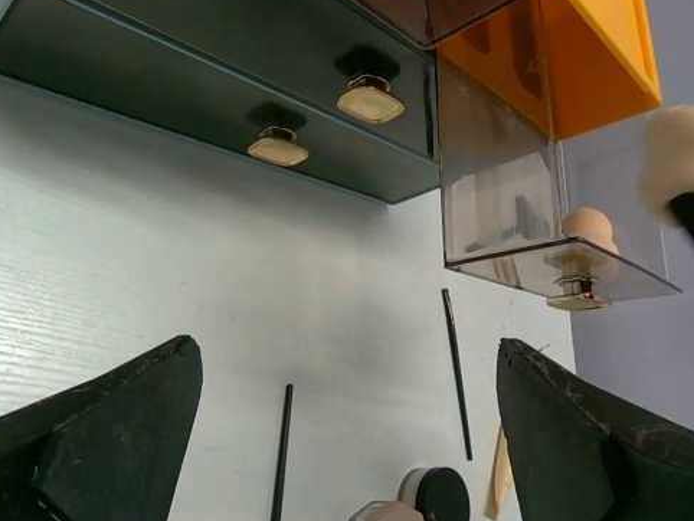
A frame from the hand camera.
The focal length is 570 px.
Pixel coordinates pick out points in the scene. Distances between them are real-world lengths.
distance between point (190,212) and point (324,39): 14.2 cm
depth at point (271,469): 35.6 cm
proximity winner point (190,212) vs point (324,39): point (324,39)
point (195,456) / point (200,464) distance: 0.6 cm
